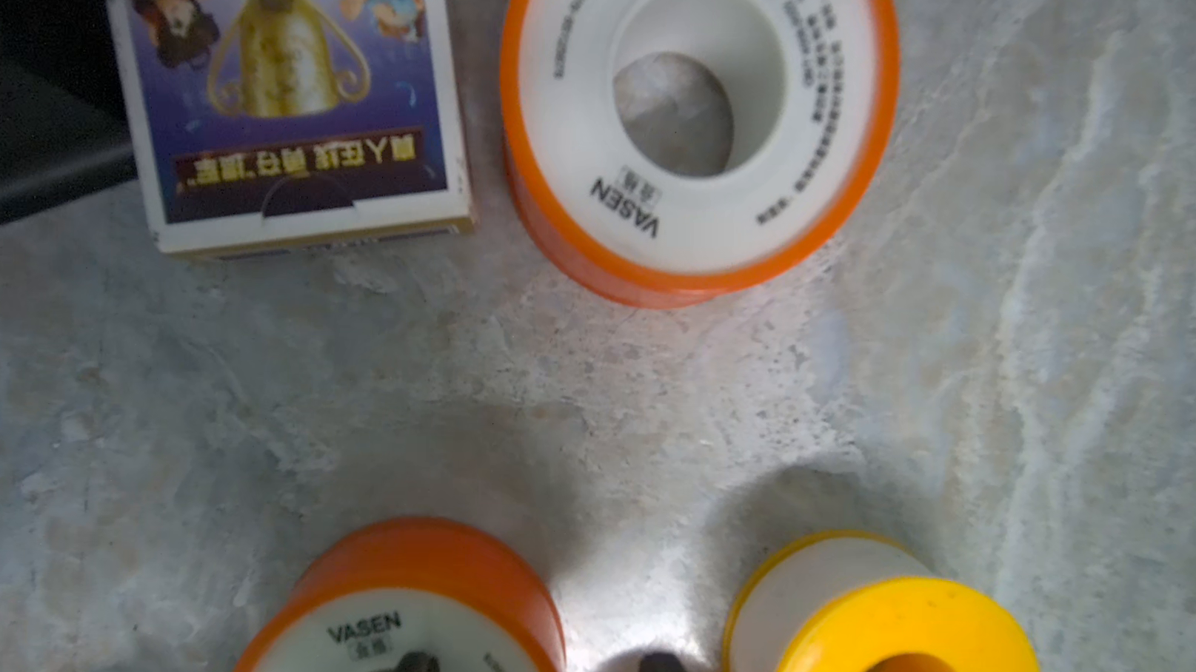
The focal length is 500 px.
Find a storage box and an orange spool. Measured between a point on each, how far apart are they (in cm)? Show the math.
Storage box: pixel (284, 41), depth ≈ 9.5 cm
Orange spool: pixel (797, 4), depth ≈ 8.8 cm
Gap across the image ≈ 9.5 cm
Depth gap = 9.5 − 8.8 = 0.7 cm
Distance = √(gap across the image² + depth gap²) = √(9.5² + 0.7²) = 9.5 cm
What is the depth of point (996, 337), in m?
0.120
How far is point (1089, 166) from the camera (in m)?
0.116
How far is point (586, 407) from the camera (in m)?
0.123
